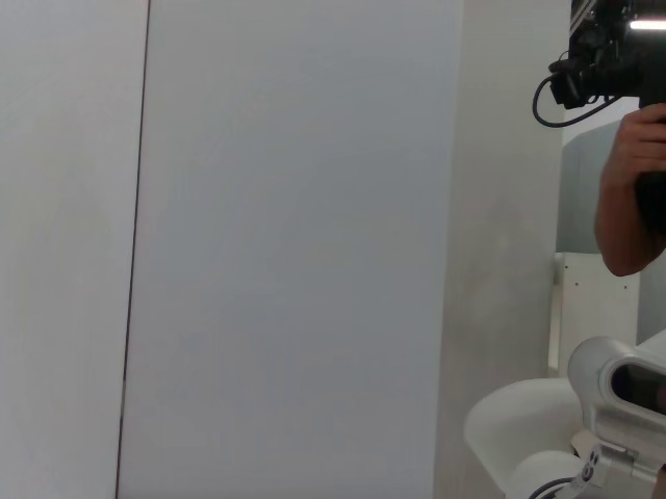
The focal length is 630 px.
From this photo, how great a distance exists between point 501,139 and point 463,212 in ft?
0.575

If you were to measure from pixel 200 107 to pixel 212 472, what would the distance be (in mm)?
423

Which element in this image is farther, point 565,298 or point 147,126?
point 565,298

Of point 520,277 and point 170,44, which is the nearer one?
point 170,44

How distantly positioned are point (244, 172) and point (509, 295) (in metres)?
0.795

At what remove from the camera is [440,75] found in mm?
734

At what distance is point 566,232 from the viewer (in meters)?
1.545

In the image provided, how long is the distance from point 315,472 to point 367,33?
50.7 cm

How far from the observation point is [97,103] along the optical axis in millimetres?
665

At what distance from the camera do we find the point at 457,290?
4.105 feet

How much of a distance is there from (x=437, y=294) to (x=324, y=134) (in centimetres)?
22.8

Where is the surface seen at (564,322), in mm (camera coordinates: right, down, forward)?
(533, 158, 1427)

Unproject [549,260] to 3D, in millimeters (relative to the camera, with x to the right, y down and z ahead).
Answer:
(496, 18, 1413)

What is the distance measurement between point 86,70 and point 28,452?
1.222ft

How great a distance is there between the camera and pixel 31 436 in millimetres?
586

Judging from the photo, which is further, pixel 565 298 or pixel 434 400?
pixel 565 298

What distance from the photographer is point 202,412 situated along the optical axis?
2.415ft

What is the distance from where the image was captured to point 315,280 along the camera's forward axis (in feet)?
2.406

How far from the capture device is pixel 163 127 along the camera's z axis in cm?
73.2

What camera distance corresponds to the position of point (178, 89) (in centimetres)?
73.4

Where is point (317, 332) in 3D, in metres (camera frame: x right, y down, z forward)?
(-0.009, 0.093, 0.732)
